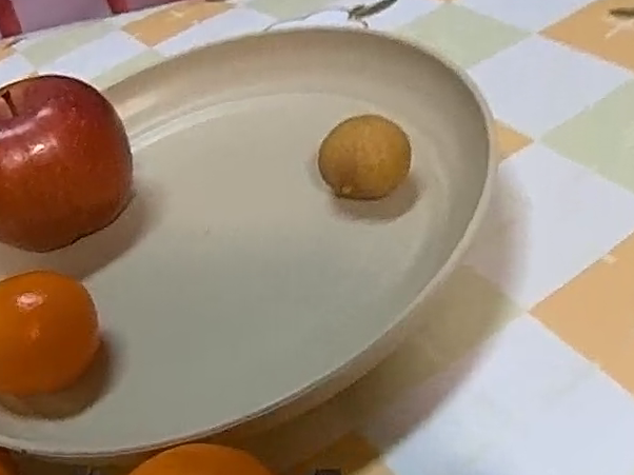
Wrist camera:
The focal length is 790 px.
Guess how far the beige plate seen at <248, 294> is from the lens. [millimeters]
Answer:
~237 mm
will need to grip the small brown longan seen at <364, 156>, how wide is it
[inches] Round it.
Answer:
~1 in
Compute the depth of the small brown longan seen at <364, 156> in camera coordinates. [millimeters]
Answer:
~232 mm
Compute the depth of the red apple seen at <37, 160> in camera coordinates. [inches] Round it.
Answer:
~10 in
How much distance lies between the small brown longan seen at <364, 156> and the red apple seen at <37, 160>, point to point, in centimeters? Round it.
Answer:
~11 cm
